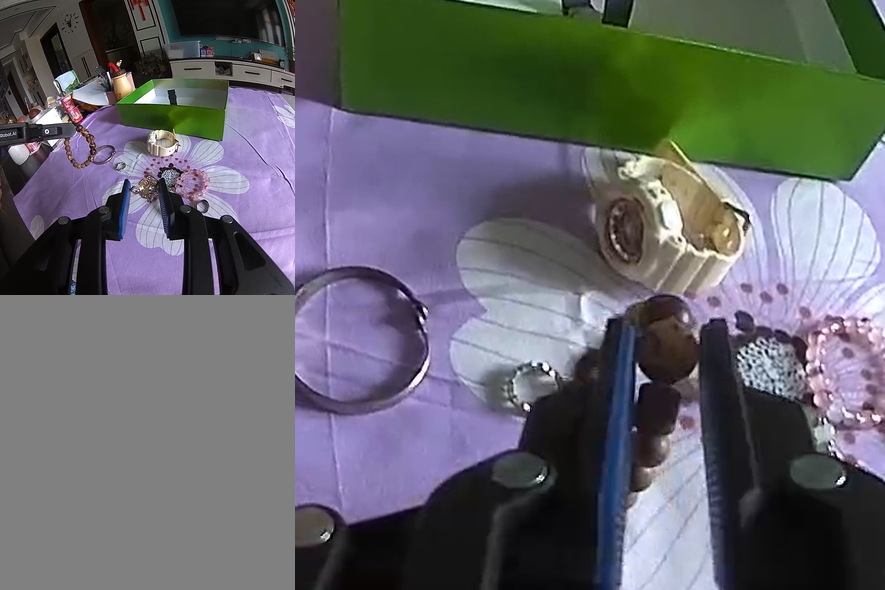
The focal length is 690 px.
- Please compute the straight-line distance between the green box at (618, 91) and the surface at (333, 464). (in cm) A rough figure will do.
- Approx. 20 cm.
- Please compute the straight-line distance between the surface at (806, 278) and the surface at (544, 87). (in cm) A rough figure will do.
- Approx. 15 cm.
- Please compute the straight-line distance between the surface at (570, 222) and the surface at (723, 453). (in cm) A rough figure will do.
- Approx. 23 cm.
